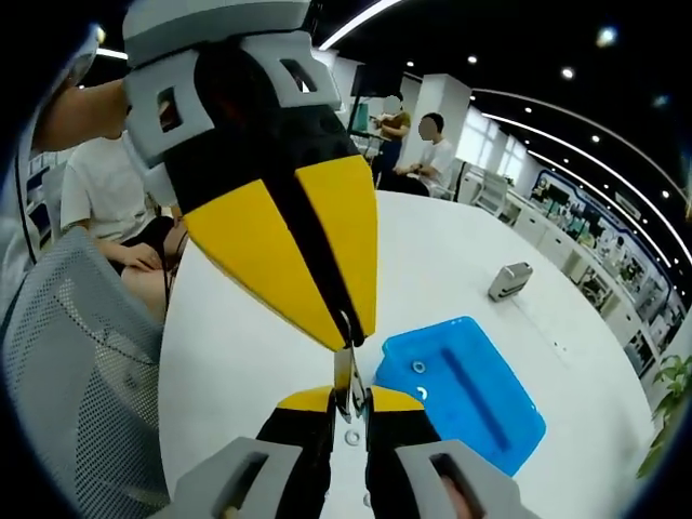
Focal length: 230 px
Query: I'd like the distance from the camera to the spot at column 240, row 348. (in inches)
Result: Depth: 8.0 in.
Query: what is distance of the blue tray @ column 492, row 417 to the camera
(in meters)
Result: Roughly 0.174 m from the viewpoint.
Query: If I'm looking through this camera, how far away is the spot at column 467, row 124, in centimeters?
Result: About 344.4 cm.
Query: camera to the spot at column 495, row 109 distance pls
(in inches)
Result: About 116.8 in from the camera.
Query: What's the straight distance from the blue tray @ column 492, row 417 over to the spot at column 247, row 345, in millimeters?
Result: Estimated: 274 mm.
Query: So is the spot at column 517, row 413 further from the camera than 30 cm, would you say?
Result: no
